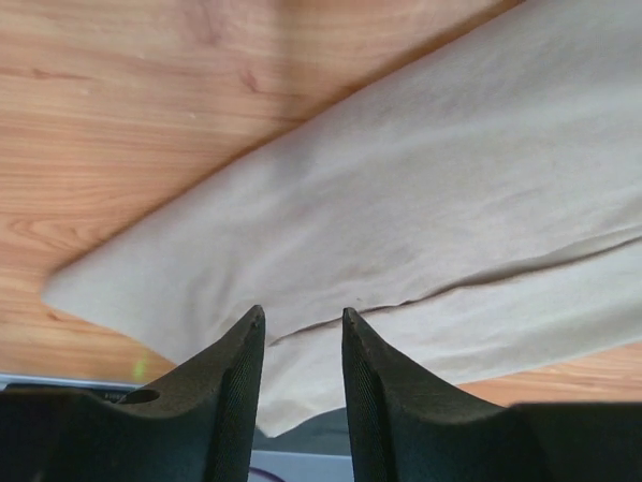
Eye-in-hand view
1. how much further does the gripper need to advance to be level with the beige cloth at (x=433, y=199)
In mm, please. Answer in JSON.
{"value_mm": 61}
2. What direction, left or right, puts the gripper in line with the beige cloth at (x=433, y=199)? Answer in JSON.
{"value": "right"}
